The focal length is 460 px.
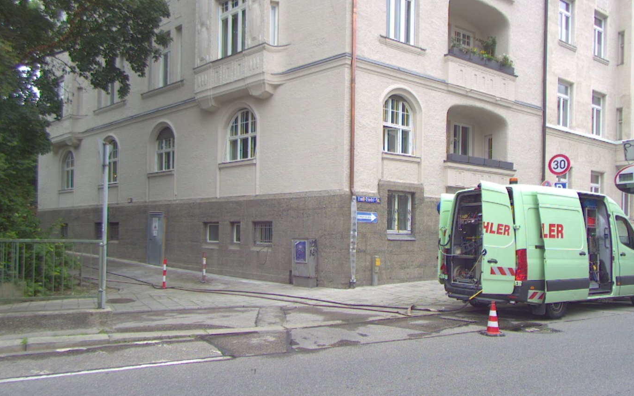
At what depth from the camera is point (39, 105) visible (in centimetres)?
1460

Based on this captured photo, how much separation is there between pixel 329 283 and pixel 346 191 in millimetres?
2706

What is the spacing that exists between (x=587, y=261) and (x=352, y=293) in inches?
218

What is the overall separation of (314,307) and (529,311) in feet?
14.5

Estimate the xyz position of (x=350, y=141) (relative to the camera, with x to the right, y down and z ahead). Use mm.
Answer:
(971, -1586, 13674)

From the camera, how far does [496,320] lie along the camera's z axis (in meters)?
7.47

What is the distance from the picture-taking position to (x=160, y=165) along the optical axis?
795 inches

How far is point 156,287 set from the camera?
43.3 ft

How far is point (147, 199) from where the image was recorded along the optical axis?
66.2 feet

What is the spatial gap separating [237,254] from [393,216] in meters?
5.64

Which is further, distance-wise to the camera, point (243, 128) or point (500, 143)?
point (500, 143)

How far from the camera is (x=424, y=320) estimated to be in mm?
15036

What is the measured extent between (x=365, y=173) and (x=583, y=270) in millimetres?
6423

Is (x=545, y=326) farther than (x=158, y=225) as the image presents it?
No

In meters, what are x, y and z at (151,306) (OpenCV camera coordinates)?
(-3.67, 2.31, 9.96)

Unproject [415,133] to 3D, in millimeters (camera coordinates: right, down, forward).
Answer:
(3291, -2064, 15534)

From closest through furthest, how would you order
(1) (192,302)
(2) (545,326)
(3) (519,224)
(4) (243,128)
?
(2) (545,326) → (3) (519,224) → (1) (192,302) → (4) (243,128)

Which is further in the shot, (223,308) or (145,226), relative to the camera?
(145,226)

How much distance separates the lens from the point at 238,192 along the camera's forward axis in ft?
53.8

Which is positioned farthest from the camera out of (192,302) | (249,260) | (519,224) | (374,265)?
(249,260)

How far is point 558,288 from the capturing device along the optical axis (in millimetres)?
8948

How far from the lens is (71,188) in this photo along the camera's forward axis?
2519 cm

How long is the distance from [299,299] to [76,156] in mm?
19469
